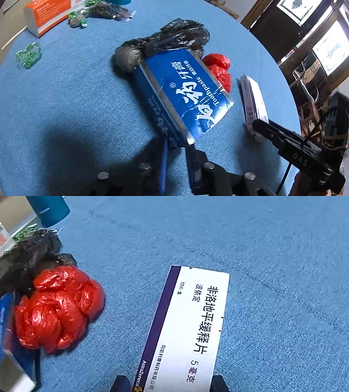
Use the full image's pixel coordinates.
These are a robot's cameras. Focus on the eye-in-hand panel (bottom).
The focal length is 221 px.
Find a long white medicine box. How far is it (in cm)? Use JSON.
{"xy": [188, 334], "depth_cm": 13.2}
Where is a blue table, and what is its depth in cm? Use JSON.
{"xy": [288, 249], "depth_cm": 17.9}
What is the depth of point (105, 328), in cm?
17.4
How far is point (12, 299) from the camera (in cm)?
15.3
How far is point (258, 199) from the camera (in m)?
0.242
